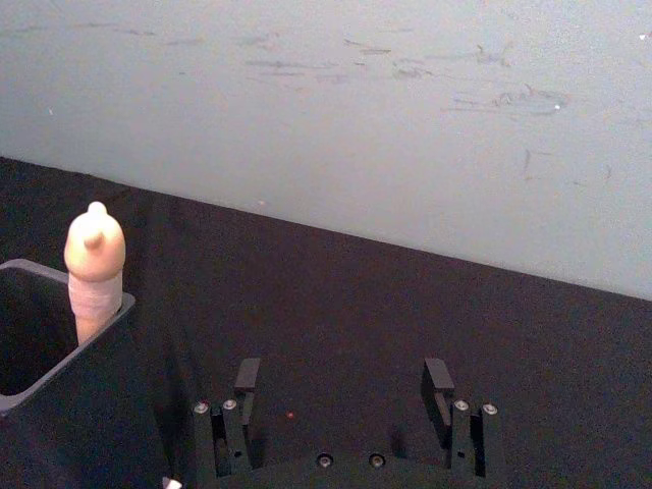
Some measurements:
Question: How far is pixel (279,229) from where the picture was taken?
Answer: 42.3 centimeters

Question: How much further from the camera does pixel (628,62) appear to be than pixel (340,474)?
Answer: 18.8 centimeters

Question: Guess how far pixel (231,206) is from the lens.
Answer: 47.1 centimeters

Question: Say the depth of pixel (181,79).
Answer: 40.9 centimeters

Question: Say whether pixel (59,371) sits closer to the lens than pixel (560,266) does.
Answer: yes

